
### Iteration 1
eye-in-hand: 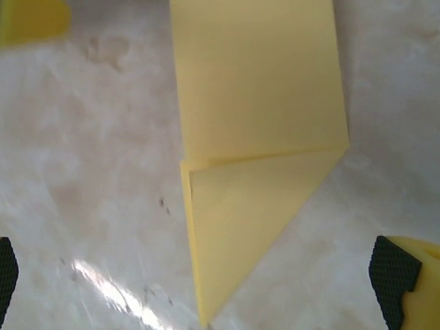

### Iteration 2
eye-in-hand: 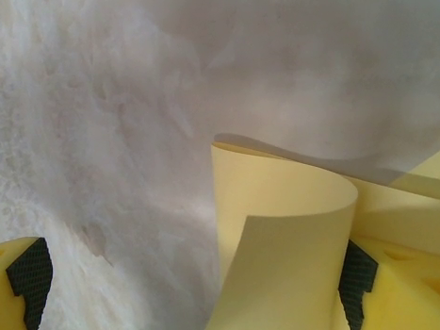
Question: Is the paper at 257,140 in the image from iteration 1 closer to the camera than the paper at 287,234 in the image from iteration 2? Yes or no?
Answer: No

